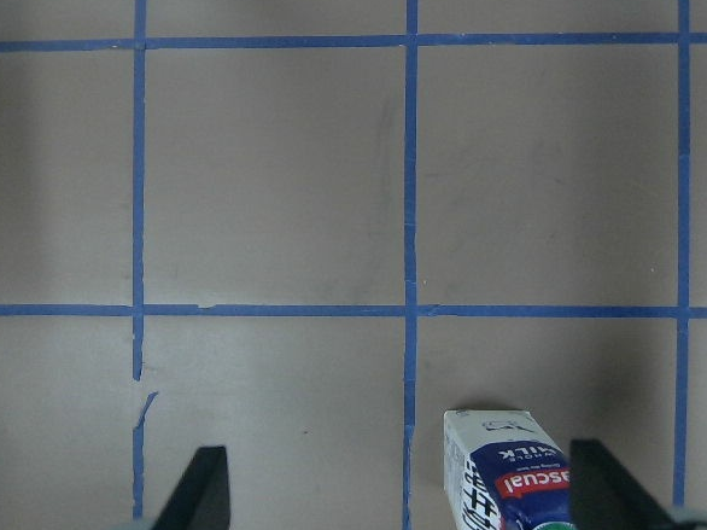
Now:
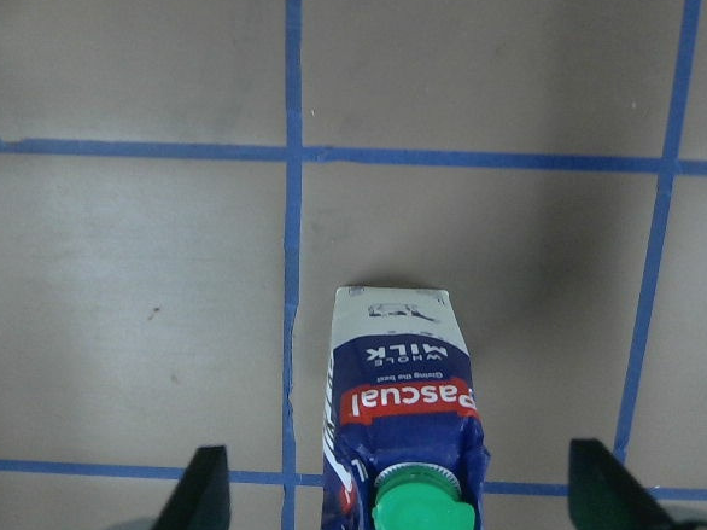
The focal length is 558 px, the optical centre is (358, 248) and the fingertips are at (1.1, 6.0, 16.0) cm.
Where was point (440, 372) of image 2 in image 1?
[558, 463]
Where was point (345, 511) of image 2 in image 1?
out of view
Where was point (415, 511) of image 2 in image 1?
out of view
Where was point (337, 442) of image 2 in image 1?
[503, 511]
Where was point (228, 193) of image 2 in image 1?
[361, 341]
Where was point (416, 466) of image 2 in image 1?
[555, 524]
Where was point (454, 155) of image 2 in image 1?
[527, 308]
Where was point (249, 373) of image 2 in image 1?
[375, 483]
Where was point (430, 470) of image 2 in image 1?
[565, 526]
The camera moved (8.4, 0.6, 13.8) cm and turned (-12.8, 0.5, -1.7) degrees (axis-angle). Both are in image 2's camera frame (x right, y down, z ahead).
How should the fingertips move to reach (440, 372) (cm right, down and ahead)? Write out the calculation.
Match in image 1: (558, 463)
Lens distortion: small
Corrected for the turn = (558, 463) rotated by (12.8, -0.5, 1.7) degrees = (537, 334)
Disparity in x = 537 - 440 = 97 px
Pixels from centre = 537 - 358 = 179 px
Depth = (focal length * move right - pixels from centre * move ahead) / disparity = (558 * 8.4 - 179 * 13.8) / 97 = (4687.2 - 2470.2) / 97 = 2217 / 97 = 22.9 cm
Right of the camera = (x - centre x) * depth / focal length = (440 - 358) * 22.9 / 558 = 3.4 cm
Down from the camera = (y - centre y) * depth / focal length = (372 - 248) * 22.9 / 558 = 5.1 cm
From the fingertips = (right, down, depth) - fingertips = (3.4, 5.1, 22.9) - (1.1, 6.0, 16.0) = (2.3, -0.9, 6.9) cm
Between the fingers? no
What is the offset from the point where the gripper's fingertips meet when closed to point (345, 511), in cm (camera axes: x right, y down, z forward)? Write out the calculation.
Match in image 1: out of view, so can't triangulate
Depth by eye ≈ 20.8 cm
Right of the camera = (x - centre x) * depth / focal length = (345 - 358) * 20.8 / 558 = -0.5 cm
Down from the camera = (y - centre y) * depth / focal length = (511 - 248) * 20.8 / 558 = 9.8 cm
From the fingertips = (right, down, depth) - fingertips = (-0.5, 9.8, 20.8) - (1.1, 6.0, 16.0) = (-1.6, 3.8, 4.8) cm
Between the fingers? no
